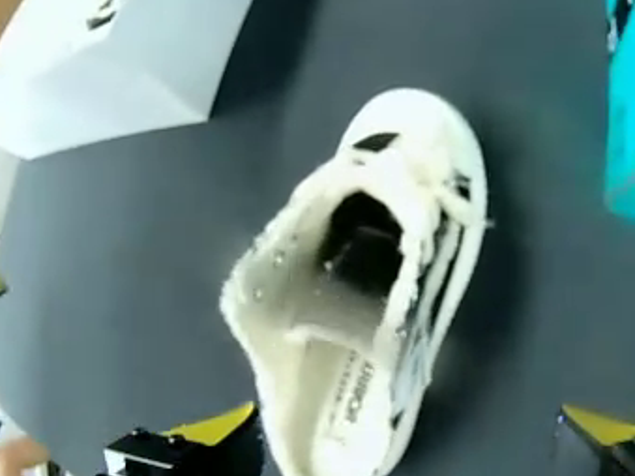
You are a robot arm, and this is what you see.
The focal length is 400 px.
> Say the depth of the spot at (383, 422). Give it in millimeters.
177
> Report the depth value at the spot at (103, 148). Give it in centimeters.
40.2
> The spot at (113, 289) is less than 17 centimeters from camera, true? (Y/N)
N
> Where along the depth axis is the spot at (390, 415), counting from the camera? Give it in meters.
0.174
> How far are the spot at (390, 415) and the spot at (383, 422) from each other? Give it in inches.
0.3
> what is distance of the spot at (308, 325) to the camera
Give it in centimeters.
20.0
